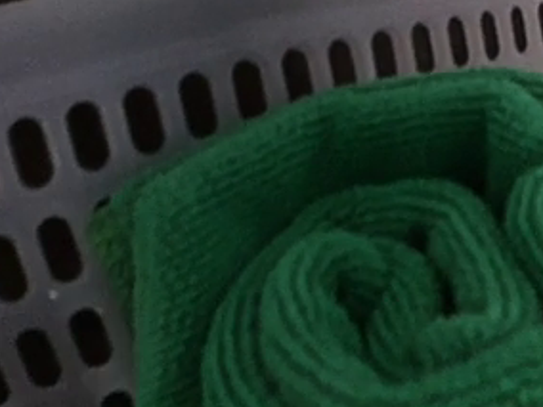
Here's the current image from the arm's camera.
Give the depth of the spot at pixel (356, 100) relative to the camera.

9.0 cm.

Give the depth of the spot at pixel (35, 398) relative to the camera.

10.2 cm.

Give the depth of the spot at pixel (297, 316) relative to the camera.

7.1 cm.

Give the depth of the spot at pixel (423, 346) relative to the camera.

6.7 cm.

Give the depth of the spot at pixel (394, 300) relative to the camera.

7.3 cm.

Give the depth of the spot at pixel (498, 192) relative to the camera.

8.3 cm.

